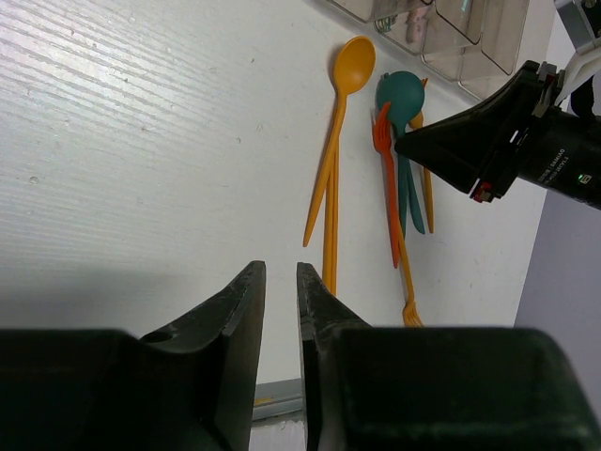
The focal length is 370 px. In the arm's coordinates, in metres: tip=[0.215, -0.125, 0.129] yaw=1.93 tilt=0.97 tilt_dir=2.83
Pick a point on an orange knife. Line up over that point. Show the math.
Orange knife: at (329, 226)
Spot straight below the gripper: (164, 230)
Error right in the picture ~ 0.144 m
Error up in the picture ~ -0.014 m
Picture right, in the arm's axes = (cos(yaw), sin(yaw)) = (cos(1.93), sin(1.93)) = (-0.352, 0.936)
Picture up, in the arm's axes = (-sin(yaw), cos(yaw)) = (-0.936, -0.352)
Move = error right * picture right + error up * picture up = 0.144 * (-0.352, 0.936) + (-0.014) * (-0.936, -0.352) = (-0.038, 0.140) m
Goal = tip + move = (0.215, -0.125) + (-0.038, 0.140) = (0.177, 0.015) m
Distance to move = sqrt((-0.038)**2 + 0.140**2) = 0.145 m
Lined up before the move (within 0.02 m)? 0.145 >= 0.02, so no
